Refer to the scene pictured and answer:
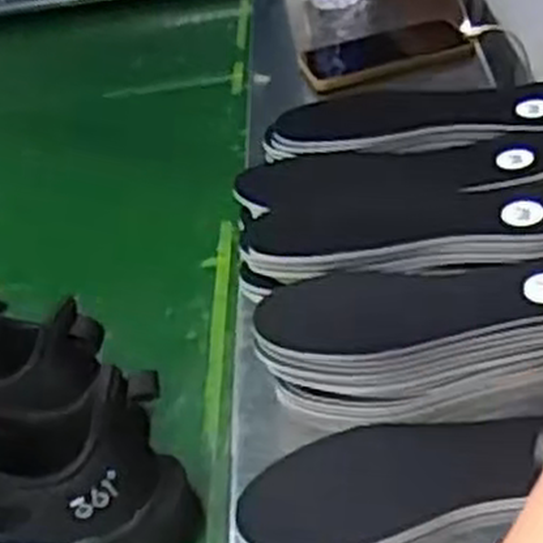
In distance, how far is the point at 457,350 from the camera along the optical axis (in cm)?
55.9

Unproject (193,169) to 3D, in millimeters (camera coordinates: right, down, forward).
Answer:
(-70, -94, 890)

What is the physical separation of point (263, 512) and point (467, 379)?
14.3 cm

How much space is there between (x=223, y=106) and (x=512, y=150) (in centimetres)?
34.6

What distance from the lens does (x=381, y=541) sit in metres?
0.511

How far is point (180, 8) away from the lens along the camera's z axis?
1193mm

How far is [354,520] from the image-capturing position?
20.58 inches

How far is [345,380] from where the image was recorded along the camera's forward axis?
568mm

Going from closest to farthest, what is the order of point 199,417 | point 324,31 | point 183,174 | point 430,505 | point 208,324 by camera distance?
point 430,505, point 199,417, point 208,324, point 183,174, point 324,31

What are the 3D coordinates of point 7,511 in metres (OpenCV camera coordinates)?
(-0.135, 0.122, 0.524)

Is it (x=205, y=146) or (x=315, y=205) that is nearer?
(x=315, y=205)

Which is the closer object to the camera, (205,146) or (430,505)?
(430,505)

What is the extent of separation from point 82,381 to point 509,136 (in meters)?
0.360

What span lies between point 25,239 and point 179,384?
256 mm

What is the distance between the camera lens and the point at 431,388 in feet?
1.875

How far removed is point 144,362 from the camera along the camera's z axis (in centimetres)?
69.3

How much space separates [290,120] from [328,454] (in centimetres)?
31.7

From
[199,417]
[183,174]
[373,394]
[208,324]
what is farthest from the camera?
[183,174]

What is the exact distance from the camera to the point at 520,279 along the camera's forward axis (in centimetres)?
58.7

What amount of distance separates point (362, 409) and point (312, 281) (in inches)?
3.39

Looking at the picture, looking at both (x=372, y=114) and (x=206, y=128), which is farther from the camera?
(x=206, y=128)

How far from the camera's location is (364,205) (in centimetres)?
68.4

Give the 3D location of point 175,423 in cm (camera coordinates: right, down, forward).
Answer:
(-6.2, 9.8, 65.2)
